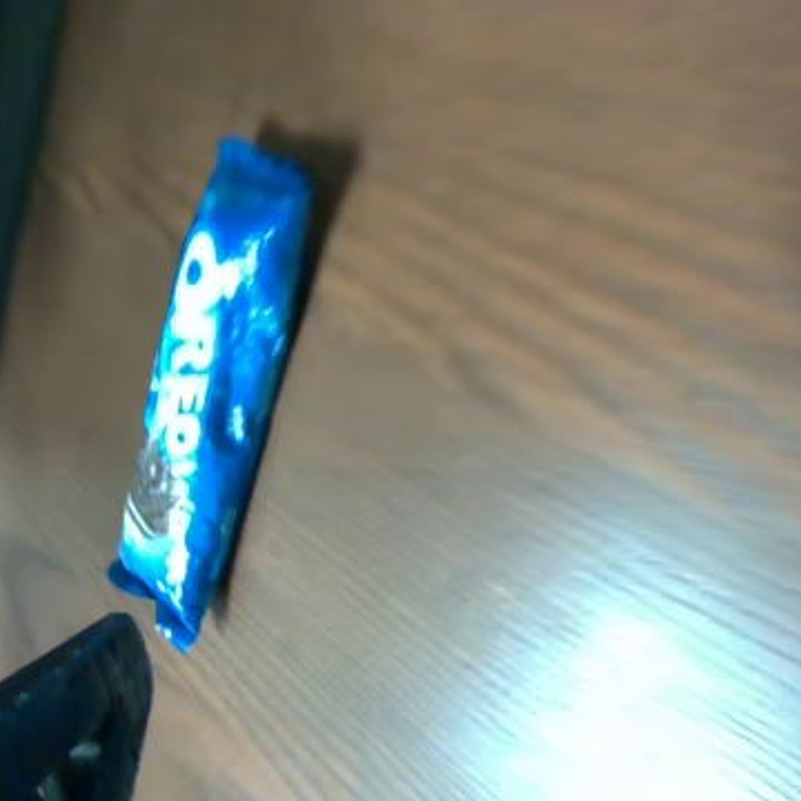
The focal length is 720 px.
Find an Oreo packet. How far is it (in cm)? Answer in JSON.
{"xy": [225, 343], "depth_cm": 26.5}
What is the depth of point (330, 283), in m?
0.271
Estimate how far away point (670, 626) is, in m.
0.195
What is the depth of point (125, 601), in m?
0.349
